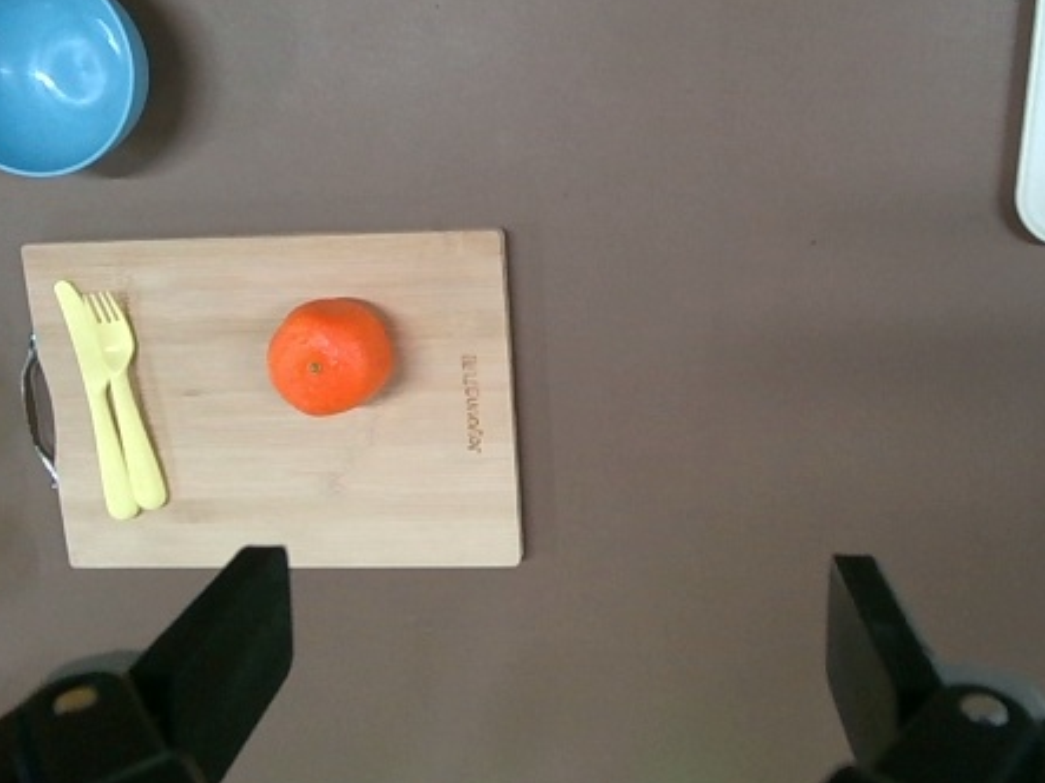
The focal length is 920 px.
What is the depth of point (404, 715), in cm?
67.9
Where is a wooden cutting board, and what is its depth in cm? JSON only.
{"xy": [404, 479], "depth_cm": 63.4}
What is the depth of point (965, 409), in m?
0.623
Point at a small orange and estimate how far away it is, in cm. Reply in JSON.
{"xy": [331, 357], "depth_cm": 55.8}
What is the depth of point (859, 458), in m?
0.631
